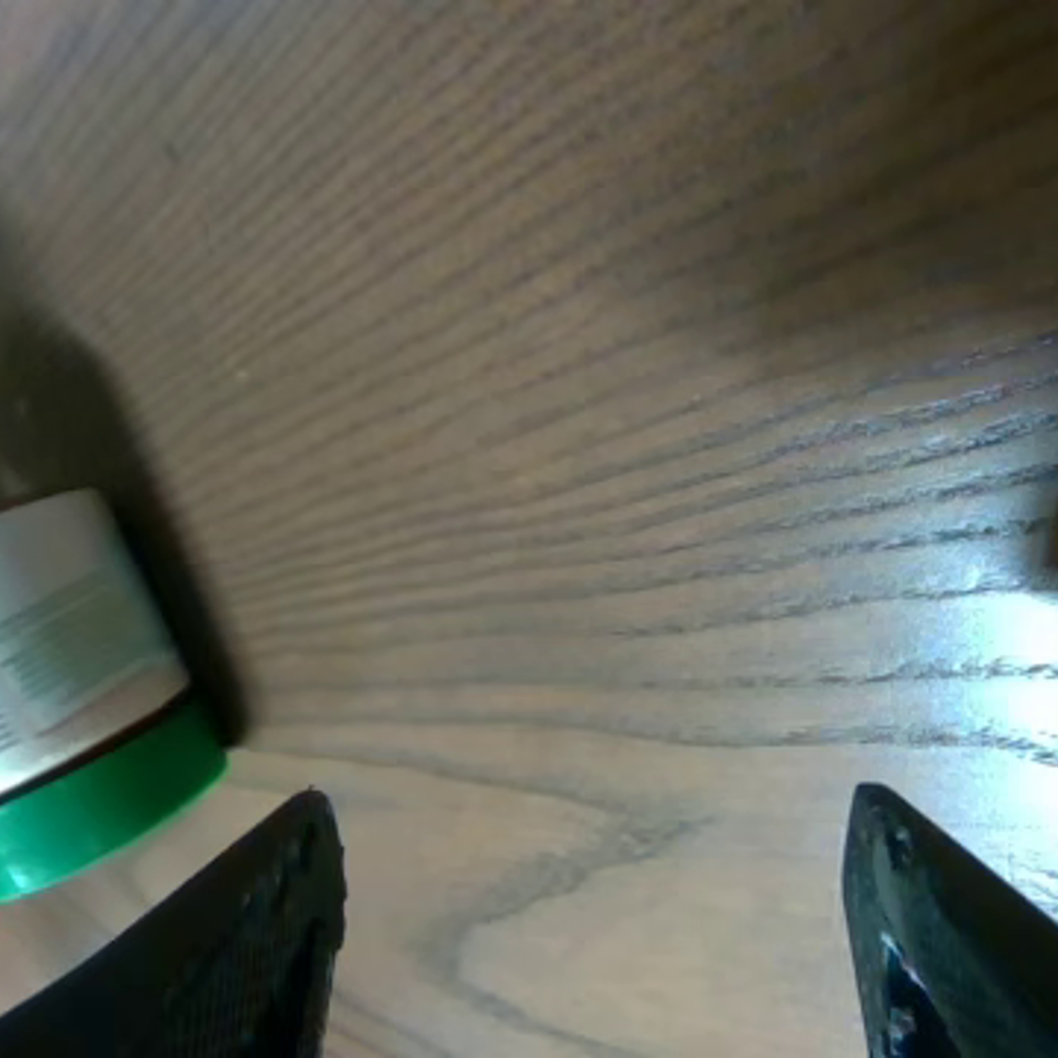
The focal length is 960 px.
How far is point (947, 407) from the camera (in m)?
0.11
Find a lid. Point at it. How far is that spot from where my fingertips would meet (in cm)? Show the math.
Where the fingertips would meet: at (574, 874), depth ≈ 9.5 cm
Lid: at (27, 841), depth ≈ 22.2 cm
Forward = object depth − fingertip depth = 22.2 − 9.5 = 12.7 cm
Right of the fingertips ≈ -12.8 cm
Down from the fingertips ≈ 4.0 cm
Total distance = √(forward² + right² + down²) = √(12.7² + (-12.8)² + 4.0²) = 18.5 cm
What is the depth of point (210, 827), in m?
0.29
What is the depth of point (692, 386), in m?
0.13
